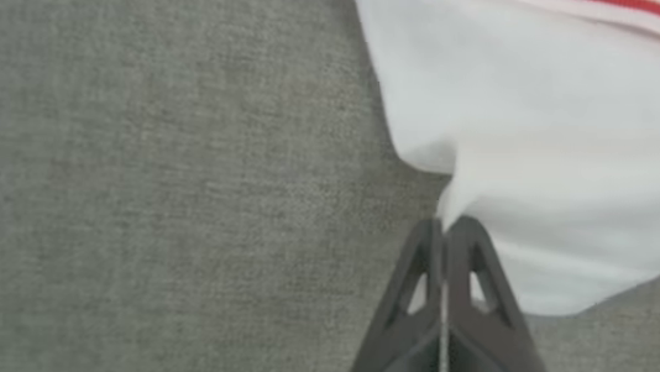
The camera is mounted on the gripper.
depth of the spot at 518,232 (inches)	4.8
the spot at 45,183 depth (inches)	4.5
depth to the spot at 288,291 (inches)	4.9
